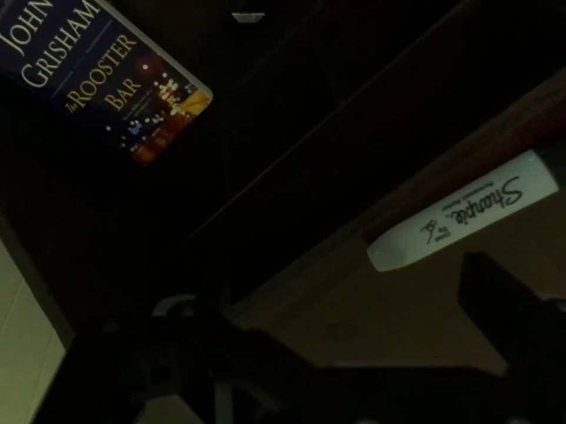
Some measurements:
Could you tell me how far apart the surface at (459, 238) and the surface at (144, 148) really are?

about 31.8 cm

Distance of the surface at (161, 99) from camera < 90 cm?

yes

Is the surface at (459, 238) in front of the surface at (144, 148), as seen from the camera?

yes

What's the camera depth reading for the surface at (552, 167)?

about 19.1 cm

camera to the surface at (417, 245) distance pls

about 21.1 cm

For this image, is the camera closer to the surface at (134, 78) or not, when compared with the surface at (445, 264)?

no

Measure the straight-line distance from the surface at (161, 99) to the surface at (417, 245).

about 28.2 cm

